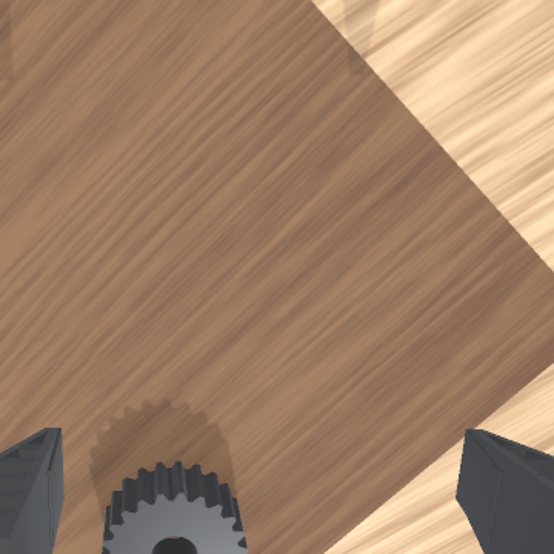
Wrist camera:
To face the spot at pixel (471, 166) head-on, the hand should translate 0.060 metres to the right and 0.048 metres up.
The displacement from the fingertips to the gear @ (173, 514) in the end-effector frame is 0.017 metres to the left, 0.042 metres down and 0.043 metres forward.
Measured at the fingertips, my distance to the spot at pixel (313, 377) is 0.064 metres.
Measured along the approach axis, the fingertips are short of the spot at pixel (471, 166) by 0.060 metres.
